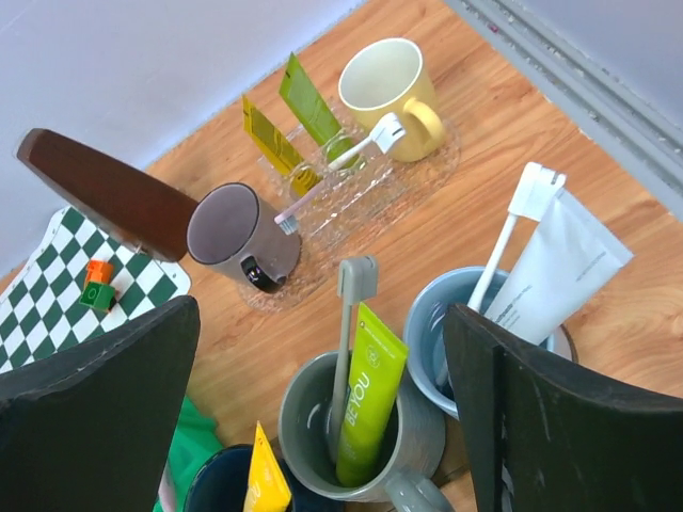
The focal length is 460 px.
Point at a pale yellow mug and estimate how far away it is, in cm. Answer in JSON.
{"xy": [383, 82], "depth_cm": 44.6}
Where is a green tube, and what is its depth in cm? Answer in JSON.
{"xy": [380, 351], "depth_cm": 26.5}
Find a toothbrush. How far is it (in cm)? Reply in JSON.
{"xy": [386, 132], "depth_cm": 35.3}
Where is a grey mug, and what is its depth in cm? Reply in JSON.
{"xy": [402, 485], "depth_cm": 27.0}
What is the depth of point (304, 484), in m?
0.284
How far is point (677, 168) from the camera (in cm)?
38.5
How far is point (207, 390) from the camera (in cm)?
48.6
